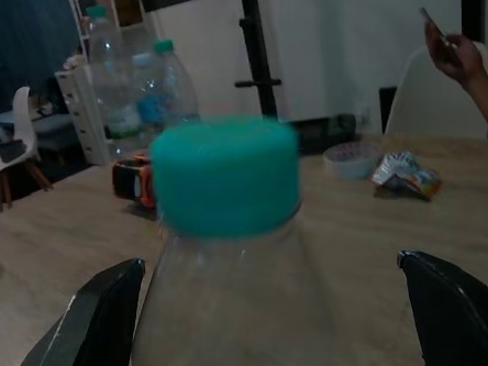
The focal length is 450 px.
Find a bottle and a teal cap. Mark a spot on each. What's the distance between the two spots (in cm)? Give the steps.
Bottle: at (178, 86), depth: about 59.3 cm
Teal cap: at (226, 176), depth: about 7.2 cm
Offset across the image: about 14.5 cm
Depth offset = 59.3 - 7.2 = 52.1 cm
Distance = sqrt(offset across the image^2 + depth offset^2) = sqrt(14.5^2 + 52.1^2) = 54.1 cm
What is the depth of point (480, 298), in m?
0.081
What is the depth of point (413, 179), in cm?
43.9
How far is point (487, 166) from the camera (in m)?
0.467
